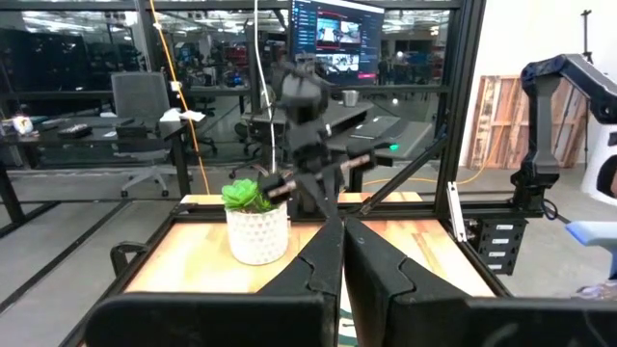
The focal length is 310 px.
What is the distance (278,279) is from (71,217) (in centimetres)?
306.2

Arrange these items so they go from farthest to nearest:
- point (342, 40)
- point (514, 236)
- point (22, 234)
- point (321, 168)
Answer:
point (22, 234) > point (342, 40) > point (514, 236) > point (321, 168)

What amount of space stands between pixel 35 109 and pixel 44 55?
565 millimetres

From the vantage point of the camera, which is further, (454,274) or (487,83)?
(487,83)

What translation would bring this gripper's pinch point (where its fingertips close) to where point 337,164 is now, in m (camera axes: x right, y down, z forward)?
(0.031, -0.038, 0.381)

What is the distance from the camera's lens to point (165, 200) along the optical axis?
2.744 m

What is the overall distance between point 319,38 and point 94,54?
3003 mm

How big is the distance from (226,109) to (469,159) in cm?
275.8

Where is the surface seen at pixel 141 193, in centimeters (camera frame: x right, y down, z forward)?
(-157.5, 15.3, 287.2)

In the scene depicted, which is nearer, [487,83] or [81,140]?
[81,140]

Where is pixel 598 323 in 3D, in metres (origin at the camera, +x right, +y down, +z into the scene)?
(0.032, 0.017, 0.035)

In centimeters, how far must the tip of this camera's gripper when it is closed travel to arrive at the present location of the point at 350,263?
2.3

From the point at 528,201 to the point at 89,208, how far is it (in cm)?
301.6

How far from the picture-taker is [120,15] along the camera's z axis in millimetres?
3066

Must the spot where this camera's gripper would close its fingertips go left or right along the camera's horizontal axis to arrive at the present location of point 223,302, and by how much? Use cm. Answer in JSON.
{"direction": "left", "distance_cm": 2.0}

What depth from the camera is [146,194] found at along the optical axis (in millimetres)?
2850

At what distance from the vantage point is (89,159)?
10.993 feet

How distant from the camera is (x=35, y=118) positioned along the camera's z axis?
2325mm

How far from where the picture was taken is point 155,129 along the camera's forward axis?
6.679 ft

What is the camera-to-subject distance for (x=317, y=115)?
1.616 feet

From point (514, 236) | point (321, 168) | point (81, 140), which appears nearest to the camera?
point (321, 168)

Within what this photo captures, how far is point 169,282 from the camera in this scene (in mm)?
619

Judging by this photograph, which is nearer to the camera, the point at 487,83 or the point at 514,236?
the point at 514,236

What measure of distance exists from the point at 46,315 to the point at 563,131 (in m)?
4.656

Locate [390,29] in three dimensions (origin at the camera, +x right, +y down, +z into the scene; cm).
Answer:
(86.4, -160.1, 337.2)

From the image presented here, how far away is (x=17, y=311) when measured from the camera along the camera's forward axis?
156.5 centimetres

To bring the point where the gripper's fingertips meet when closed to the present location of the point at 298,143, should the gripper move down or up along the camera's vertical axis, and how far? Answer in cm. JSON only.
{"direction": "up", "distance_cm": 7.0}
